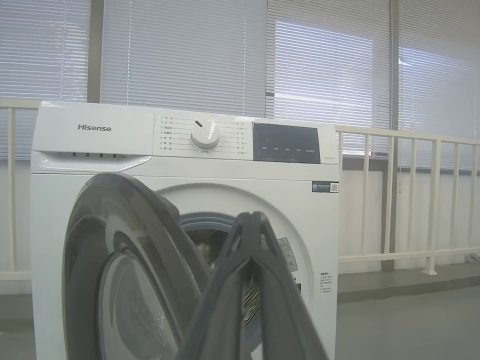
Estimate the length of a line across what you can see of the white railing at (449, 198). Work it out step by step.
Actual span ≈ 69.6 cm
Opposite edges: (444, 255), (455, 137)
Apparent span = √((455 - 444)² + (255 - 137)²) = 119 px
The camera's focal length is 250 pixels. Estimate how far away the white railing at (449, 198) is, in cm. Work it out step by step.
Distance from the camera = focal length · actual span / apparent span = 250 · 69.6 / 119 = 146.2 cm
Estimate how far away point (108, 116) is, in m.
0.437
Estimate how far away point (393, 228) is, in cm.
140.1
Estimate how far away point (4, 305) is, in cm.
108.9
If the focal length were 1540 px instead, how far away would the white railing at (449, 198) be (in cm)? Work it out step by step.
Distance from the camera = focal length · actual span / apparent span = 1540 · 69.6 / 119 = 900.7 cm
